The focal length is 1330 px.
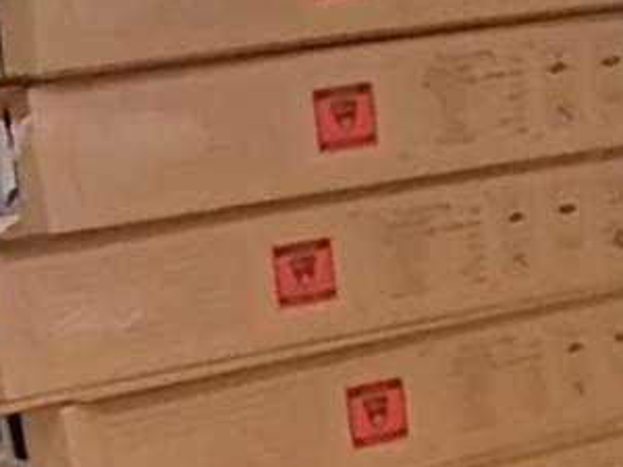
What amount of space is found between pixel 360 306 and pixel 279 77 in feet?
1.037

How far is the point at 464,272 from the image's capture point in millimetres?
1804

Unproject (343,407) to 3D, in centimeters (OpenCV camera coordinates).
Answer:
(4.1, 22.3, 168.9)

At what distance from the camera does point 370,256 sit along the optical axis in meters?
1.730

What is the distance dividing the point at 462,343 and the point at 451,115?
0.310 meters

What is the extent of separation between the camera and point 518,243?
183.7 cm

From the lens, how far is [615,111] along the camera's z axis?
1.896 m

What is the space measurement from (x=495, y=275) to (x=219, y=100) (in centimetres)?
45.3

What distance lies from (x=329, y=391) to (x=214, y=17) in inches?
20.91

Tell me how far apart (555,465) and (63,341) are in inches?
27.46

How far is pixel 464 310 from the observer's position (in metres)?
1.818

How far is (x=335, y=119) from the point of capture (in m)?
1.737

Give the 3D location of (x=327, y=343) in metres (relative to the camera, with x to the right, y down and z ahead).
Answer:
(0.021, 0.146, 1.757)

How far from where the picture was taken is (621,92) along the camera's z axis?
1.895 m

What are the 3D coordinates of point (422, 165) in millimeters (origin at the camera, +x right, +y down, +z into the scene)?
(153, -94, 1827)

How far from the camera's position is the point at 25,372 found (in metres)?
1.730

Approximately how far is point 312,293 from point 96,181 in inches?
12.99

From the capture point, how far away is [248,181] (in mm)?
1781
